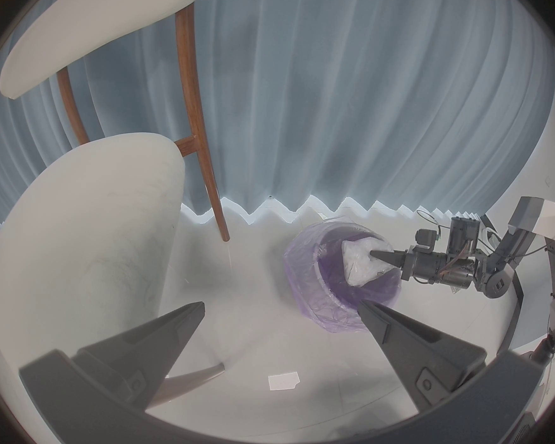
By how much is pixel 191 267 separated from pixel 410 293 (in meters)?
0.86

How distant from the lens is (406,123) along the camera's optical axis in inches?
17.10

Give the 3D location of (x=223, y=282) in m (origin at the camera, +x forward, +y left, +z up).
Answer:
(0.493, 0.173, -0.195)

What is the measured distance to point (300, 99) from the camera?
1.239 feet

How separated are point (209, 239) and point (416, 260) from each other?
618 millimetres

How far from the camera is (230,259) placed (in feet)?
1.79

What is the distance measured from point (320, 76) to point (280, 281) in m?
0.59

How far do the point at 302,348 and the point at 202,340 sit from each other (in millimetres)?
289

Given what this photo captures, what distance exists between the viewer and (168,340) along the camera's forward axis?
0.179 ft

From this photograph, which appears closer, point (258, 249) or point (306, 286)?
point (306, 286)

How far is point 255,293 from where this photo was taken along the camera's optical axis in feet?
1.59

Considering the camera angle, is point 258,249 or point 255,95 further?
point 258,249

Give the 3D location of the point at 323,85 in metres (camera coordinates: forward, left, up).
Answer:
(0.312, -0.110, 0.329)

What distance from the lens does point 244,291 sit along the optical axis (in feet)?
1.59

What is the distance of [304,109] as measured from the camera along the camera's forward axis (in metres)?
0.39

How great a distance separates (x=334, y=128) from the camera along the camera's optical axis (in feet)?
1.60

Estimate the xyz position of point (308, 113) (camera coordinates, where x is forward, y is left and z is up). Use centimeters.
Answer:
(38.8, -8.2, 29.4)

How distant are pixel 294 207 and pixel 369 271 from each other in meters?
0.40

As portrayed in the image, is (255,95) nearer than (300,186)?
Yes

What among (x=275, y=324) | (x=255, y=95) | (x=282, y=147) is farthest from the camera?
(x=282, y=147)

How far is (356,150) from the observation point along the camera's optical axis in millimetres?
502

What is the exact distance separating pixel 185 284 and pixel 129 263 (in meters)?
0.47

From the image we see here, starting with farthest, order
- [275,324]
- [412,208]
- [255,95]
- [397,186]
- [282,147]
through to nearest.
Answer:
[412,208] > [397,186] > [282,147] > [275,324] > [255,95]
